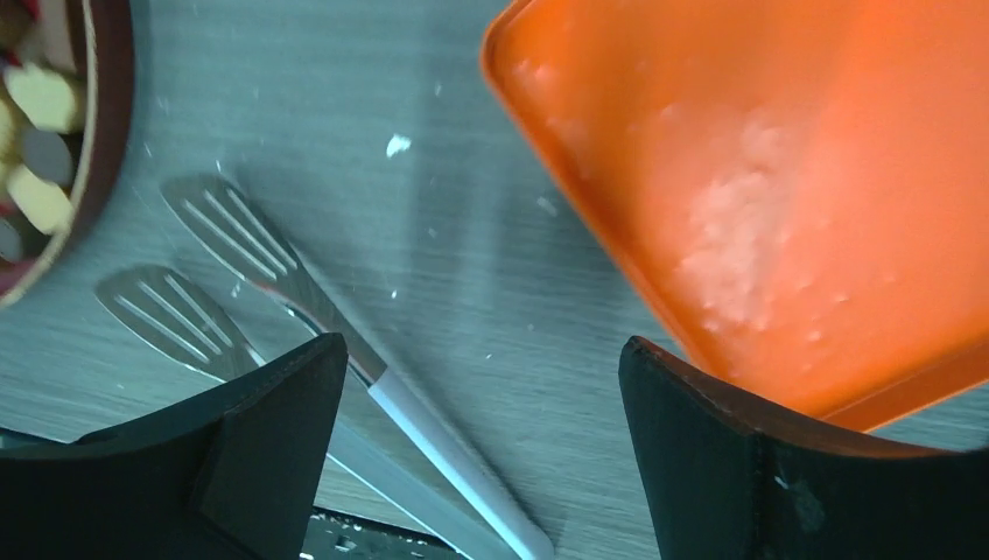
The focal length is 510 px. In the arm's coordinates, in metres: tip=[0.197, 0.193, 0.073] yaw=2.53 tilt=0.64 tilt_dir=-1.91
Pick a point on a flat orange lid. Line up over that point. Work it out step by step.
Flat orange lid: pixel (793, 175)
Spot straight below the gripper: (510, 289)
Offset right in the picture ~ 0.102 m
Offset up in the picture ~ 0.048 m
Picture right, in the arm's axes = (cos(yaw), sin(yaw)) = (cos(2.53), sin(2.53)) = (-0.819, 0.574)
Picture up, in the arm's axes = (-sin(yaw), cos(yaw)) = (-0.574, -0.819)
Move = offset right * picture right + offset up * picture up = 0.102 * (-0.819, 0.574) + 0.048 * (-0.574, -0.819) = (-0.111, 0.019) m
Target = tip + move = (0.197, 0.193) + (-0.111, 0.019) = (0.086, 0.212) m
Length of the move = sqrt((-0.111)**2 + 0.019**2) = 0.113 m
Lined up before moving (within 0.02 m)? 0.113 >= 0.02, so no
